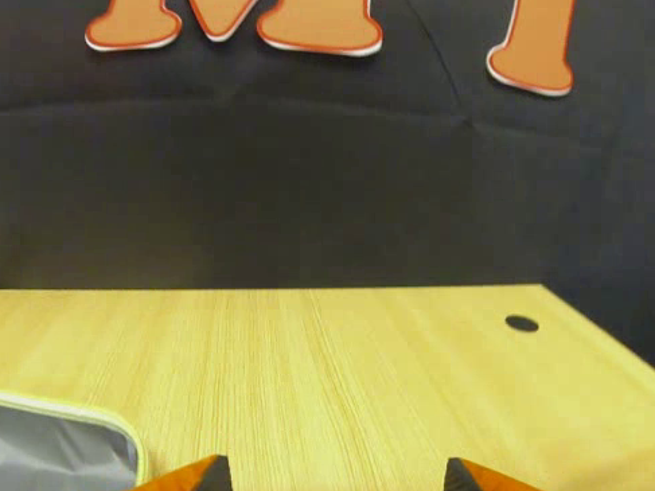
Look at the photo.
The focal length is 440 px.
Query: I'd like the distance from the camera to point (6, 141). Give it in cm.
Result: About 46.2 centimetres.
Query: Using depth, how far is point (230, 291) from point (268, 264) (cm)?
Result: About 7.9 centimetres.
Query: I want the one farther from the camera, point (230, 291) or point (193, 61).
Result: Point (230, 291).
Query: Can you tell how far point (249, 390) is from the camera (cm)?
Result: About 42.6 centimetres.
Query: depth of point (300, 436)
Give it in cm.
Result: About 36.4 centimetres.
